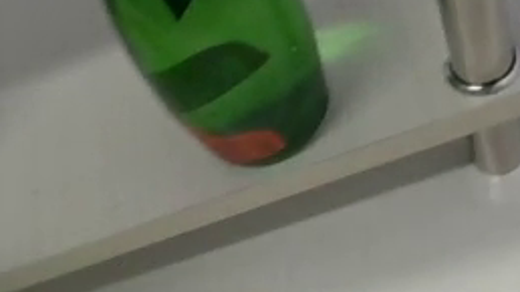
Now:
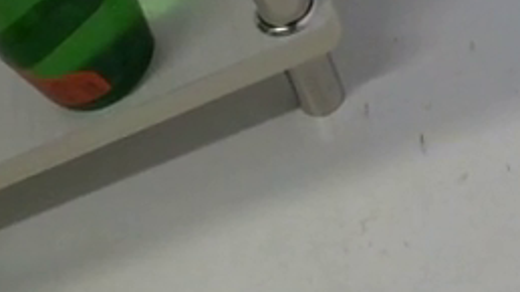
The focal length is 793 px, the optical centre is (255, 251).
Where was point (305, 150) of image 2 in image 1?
[480, 212]
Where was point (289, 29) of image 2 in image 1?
[484, 88]
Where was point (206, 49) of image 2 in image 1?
[388, 104]
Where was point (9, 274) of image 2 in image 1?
out of view
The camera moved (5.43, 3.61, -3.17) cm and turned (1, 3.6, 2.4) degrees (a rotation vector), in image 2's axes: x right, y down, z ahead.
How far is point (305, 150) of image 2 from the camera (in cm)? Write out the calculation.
In image 1: (480, 212)
Lens distortion: small
Without the rotation = (480, 212) rotated by (-1, -3.6, -2.4) degrees = (425, 218)
Disparity in x = 425 − 305 = 120 px
Pixels from centre = 425 − 255 = 170 px
Depth = (focal length × move right − pixels from centre × move ahead) / disparity = (793 × 5.43 − 170 × (-3.17)) / 120 = (4305.99 − (-538.9)) / 120 = 4844.89 / 120 = 40.4 cm
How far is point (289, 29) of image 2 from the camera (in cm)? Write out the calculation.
In image 1: (484, 88)
Lens distortion: small
Without the rotation = (484, 88) rotated by (-1, -3.6, -2.4) degrees = (424, 97)
Disparity in x = 424 − 289 = 135 px
Pixels from centre = 424 − 255 = 169 px
Depth = (focal length × move right − pixels from centre × move ahead) / disparity = (793 × 5.43 − 169 × (-3.17)) / 135 = (4305.99 − (-535.73)) / 135 = 4841.72 / 135 = 35.9 cm
